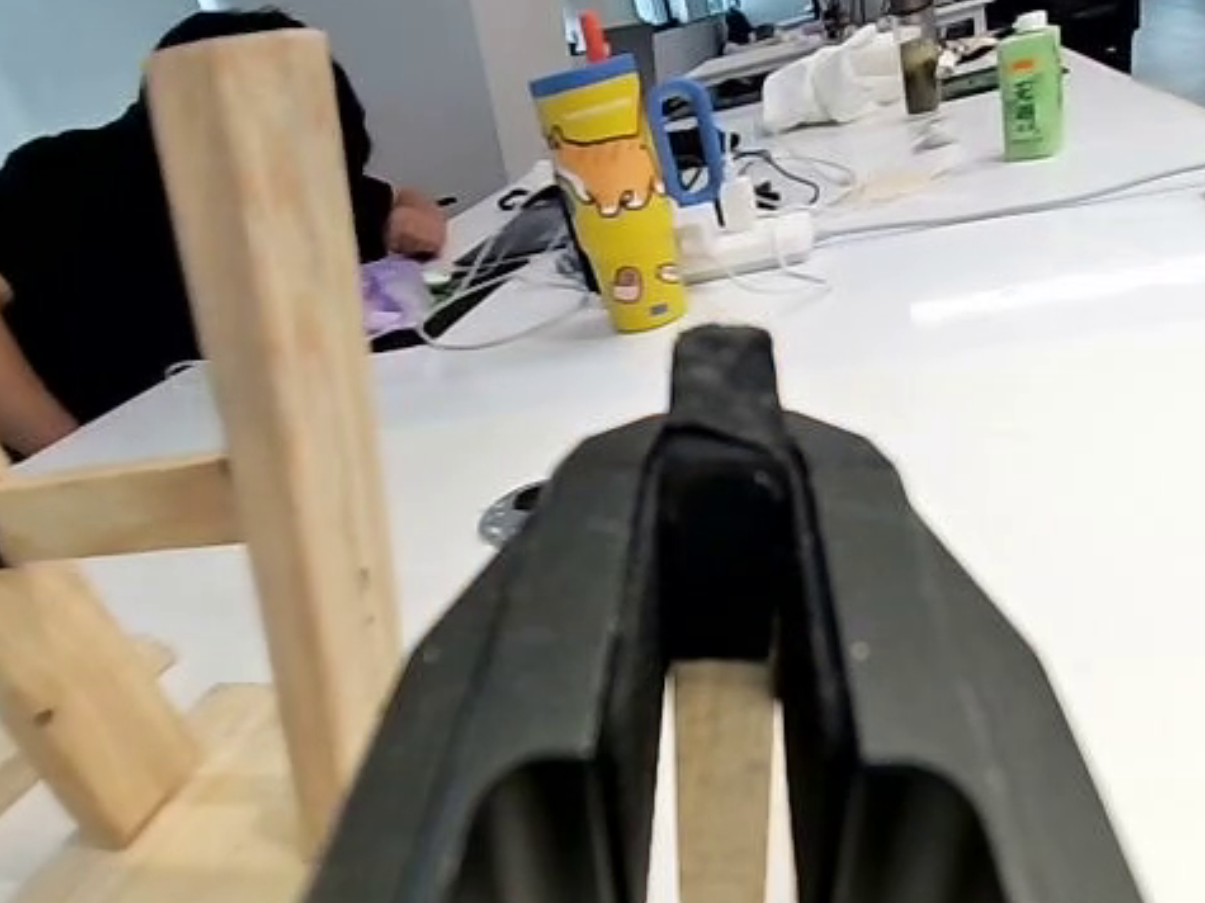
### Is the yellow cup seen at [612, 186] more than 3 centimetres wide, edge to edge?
Yes.

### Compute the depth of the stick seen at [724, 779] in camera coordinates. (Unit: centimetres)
8.7 centimetres.

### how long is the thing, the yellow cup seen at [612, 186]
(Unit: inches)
8.0 inches.

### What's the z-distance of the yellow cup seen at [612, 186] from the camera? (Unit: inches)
23.3 inches.

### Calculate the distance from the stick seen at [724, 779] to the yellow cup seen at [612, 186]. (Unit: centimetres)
55.4 centimetres.

